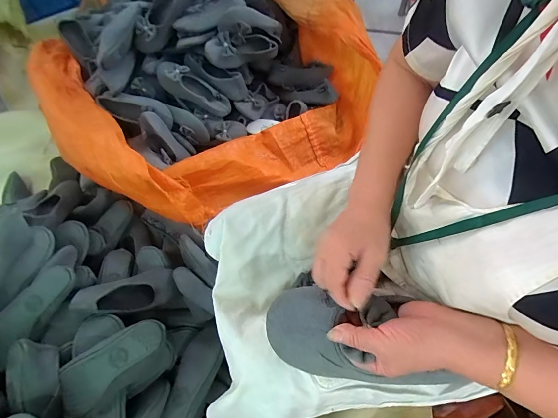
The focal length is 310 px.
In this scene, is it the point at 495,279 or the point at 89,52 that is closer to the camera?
the point at 495,279

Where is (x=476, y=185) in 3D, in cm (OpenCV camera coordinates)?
(15.5, -1.8, 24.5)

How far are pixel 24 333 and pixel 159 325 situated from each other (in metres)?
0.278

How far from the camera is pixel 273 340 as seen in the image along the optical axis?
0.366 meters

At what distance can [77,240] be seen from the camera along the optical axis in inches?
31.88

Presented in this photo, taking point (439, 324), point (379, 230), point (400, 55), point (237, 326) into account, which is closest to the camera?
point (439, 324)

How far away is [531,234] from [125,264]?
86.5 centimetres

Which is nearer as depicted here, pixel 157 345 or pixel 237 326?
pixel 237 326

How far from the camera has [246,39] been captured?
0.964 m

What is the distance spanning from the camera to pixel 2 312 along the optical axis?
25.42 inches

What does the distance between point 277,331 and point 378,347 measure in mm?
113

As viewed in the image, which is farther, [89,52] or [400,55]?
[89,52]

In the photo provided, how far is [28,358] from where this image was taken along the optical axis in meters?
0.568

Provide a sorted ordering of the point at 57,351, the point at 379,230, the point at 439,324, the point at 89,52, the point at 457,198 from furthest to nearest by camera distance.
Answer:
the point at 89,52 > the point at 57,351 > the point at 379,230 > the point at 439,324 > the point at 457,198

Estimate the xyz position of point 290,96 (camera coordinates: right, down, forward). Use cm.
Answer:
(4.0, -40.9, 113.5)

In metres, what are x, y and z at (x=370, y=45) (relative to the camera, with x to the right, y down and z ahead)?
(0.277, -0.494, 0.947)

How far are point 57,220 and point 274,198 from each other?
0.638 metres

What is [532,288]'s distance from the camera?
206 millimetres

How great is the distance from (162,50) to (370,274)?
3.386 ft

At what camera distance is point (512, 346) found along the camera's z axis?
0.278 metres

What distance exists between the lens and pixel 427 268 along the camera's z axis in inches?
13.41

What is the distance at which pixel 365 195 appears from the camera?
0.365 meters

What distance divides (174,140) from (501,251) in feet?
2.966
